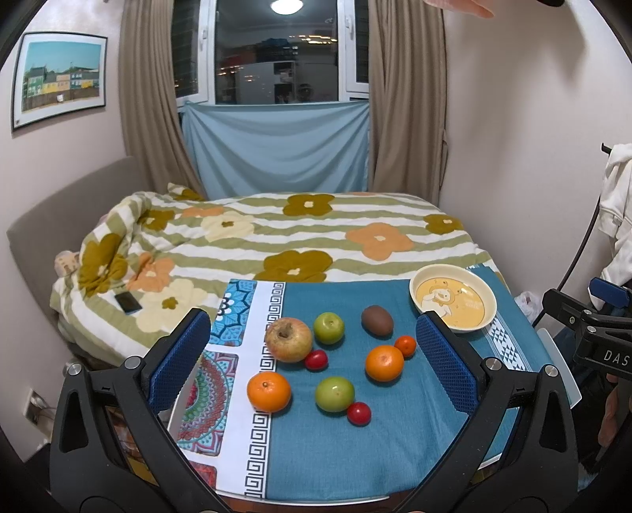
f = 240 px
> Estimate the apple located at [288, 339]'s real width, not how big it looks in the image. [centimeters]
about 7.1 cm
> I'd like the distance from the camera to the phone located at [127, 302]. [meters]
about 0.669 m
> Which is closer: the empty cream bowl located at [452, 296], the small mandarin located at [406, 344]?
the small mandarin
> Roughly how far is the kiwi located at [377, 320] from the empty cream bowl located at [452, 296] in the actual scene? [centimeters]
about 20.4 cm
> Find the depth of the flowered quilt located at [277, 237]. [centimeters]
about 106.6 cm
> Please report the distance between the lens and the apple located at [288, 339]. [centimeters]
about 32.9 cm
